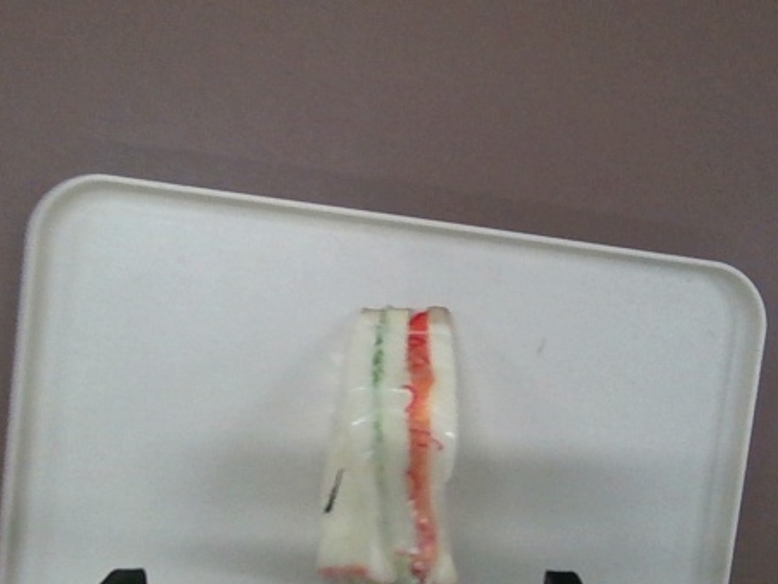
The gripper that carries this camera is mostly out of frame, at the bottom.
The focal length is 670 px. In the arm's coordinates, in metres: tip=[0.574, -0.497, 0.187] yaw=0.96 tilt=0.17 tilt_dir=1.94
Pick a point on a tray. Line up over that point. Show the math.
Tray: pixel (155, 393)
Where the gripper would land: (342, 474)
Gap right in the image ≈ -0.093 m
Gap up in the image ≈ 0.036 m
Image right, in the arm's axes = (cos(yaw), sin(yaw)) = (cos(0.96), sin(0.96)) = (0.574, 0.819)
Image up, in the arm's axes = (-sin(yaw), cos(yaw)) = (-0.819, 0.574)
Move = gap right × image right + gap up × image up = -0.093 × (0.574, 0.819) + 0.036 × (-0.819, 0.574) = (-0.083, -0.056) m
Goal = tip + move = (0.574, -0.497) + (-0.083, -0.056) = (0.491, -0.553) m
Distance to move = √((-0.083)² + (-0.056)²) = 0.100 m
Lined up to begin with (within 0.02 m)? 0.100 ≥ 0.02, so no
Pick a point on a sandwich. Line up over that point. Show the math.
Sandwich: pixel (393, 455)
Where the gripper would land: (342, 474)
Gap right in the image ≈ 0.022 m
Gap up in the image ≈ 0.009 m
Image right, in the arm's axes = (cos(yaw), sin(yaw)) = (cos(0.96), sin(0.96)) = (0.574, 0.819)
Image up, in the arm's axes = (-sin(yaw), cos(yaw)) = (-0.819, 0.574)
Move = gap right × image right + gap up × image up = 0.022 × (0.574, 0.819) + 0.009 × (-0.819, 0.574) = (0.005, 0.023) m
Goal = tip + move = (0.574, -0.497) + (0.005, 0.023) = (0.579, -0.474) m
Distance to move = √(0.005² + 0.023²) = 0.024 m
Lined up to begin with (within 0.02 m)? 0.024 ≥ 0.02, so no
